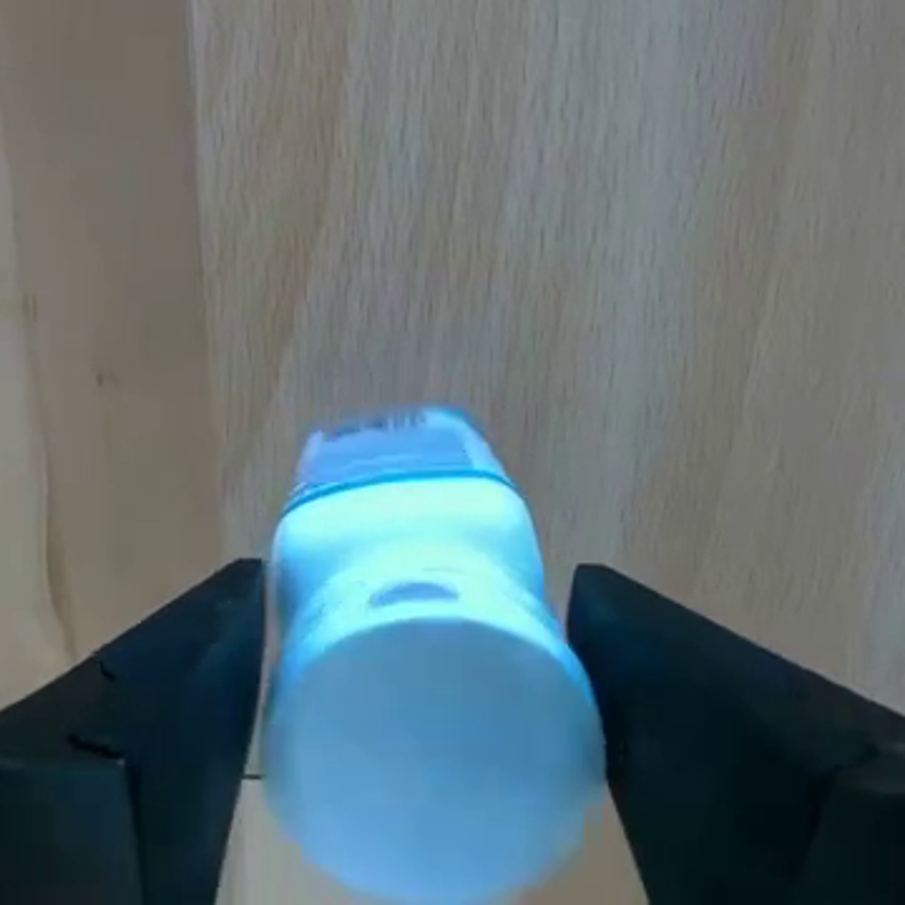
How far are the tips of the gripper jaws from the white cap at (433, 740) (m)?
0.025
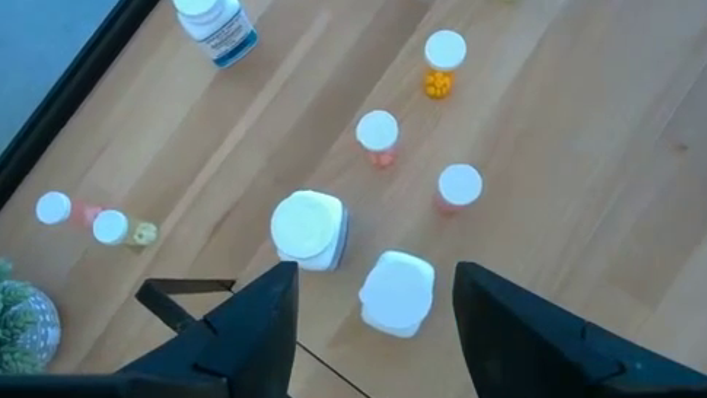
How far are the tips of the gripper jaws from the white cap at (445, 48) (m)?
0.248
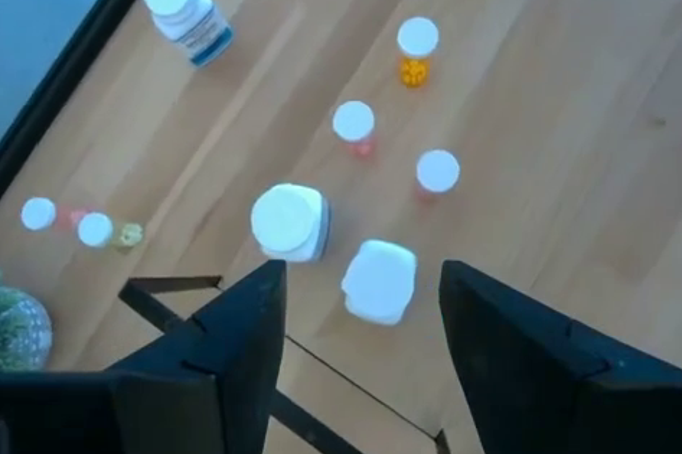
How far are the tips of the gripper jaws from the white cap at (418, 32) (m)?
0.250
